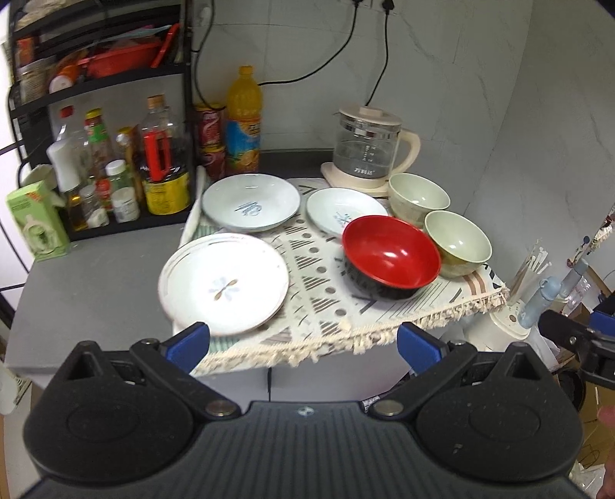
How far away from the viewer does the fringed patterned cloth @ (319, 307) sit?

0.432m

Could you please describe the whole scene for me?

A grey counter holds white plates and several bowls on a patterned cloth with a fringed edge, with a glass kettle behind them. On the left, a black rack holds bottles and jars, and a yellow bottle stands near the wall. The dark gripper with blue pads is visible at the bottom of the view.

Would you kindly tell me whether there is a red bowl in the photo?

Yes, there is a red bowl.

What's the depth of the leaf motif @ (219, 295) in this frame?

0.420m

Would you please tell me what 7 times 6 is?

7 times 6 is 42.

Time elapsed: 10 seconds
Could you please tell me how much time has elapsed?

10 seconds have elapsed.

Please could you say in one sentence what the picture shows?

The picture shows a kitchen counter with plates, bowls, a kettle and a rack of bottles, seen from behind a dark gripper.

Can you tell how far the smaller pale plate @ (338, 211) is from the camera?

0.618m

